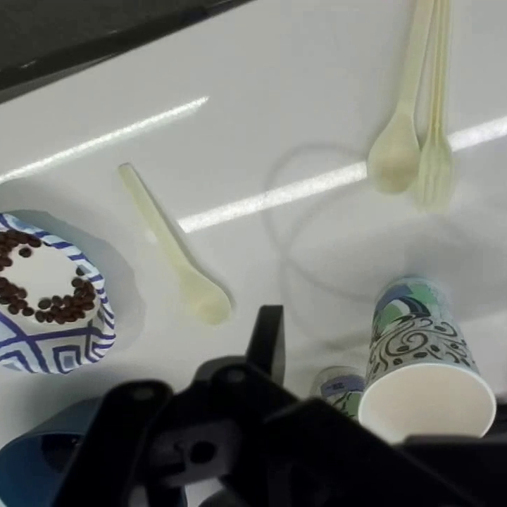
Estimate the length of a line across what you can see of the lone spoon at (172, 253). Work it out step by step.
True span: about 12.3 cm
Edge pixels: (131, 198), (222, 321)
Span in pixels = sqrt((222 - 131)^2 + (321 - 198)^2) = 153 px
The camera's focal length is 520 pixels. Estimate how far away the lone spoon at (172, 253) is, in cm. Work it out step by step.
Depth = focal length * true span / span in pixels = 520 * 12.3 / 153 = 41.8 cm
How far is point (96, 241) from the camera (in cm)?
41.0
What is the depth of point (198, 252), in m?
0.411
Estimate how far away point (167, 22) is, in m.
0.335
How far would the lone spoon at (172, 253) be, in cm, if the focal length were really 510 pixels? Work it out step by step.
Depth = focal length * true span / span in pixels = 510 * 12.3 / 153 = 41.0 cm
